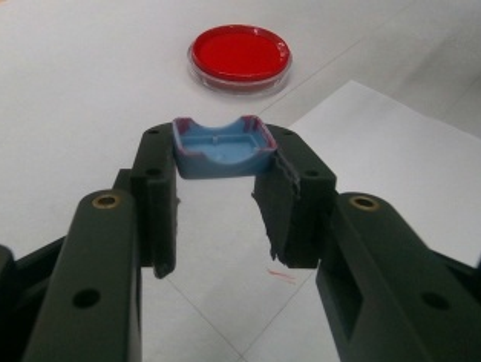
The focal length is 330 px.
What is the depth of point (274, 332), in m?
0.14
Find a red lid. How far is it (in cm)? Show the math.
Position in the image: (241, 52)
Opposite edges: (192, 49), (289, 57)
Size in pixels = sqrt((289 - 192)^2 + (57 - 49)^2) = 97 px
True size: about 7.5 cm
Distance = focal length * true size / size in pixels = 330 * 7.5 / 97 = 25.5 cm
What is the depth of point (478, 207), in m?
0.18
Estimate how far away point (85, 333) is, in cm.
4.6
